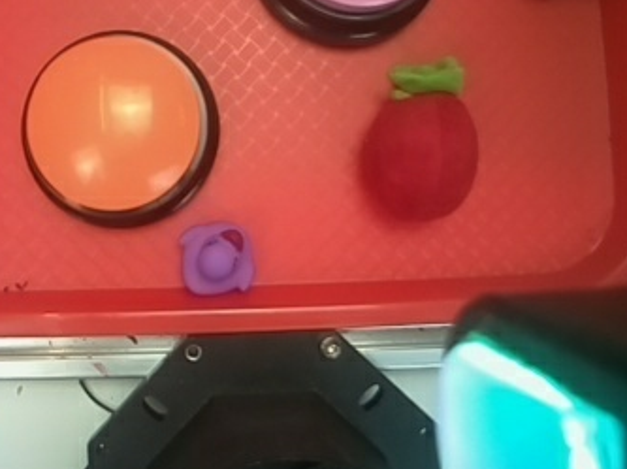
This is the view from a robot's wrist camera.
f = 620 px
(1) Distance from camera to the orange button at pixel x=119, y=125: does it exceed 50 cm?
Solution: no
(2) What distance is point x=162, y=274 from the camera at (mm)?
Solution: roughly 283 mm
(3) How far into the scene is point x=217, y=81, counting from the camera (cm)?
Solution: roughly 28.3 cm
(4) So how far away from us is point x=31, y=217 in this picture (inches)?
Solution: roughly 10.7 in
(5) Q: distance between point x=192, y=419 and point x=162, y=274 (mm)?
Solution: roughly 65 mm
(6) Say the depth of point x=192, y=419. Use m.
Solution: roughly 0.272 m
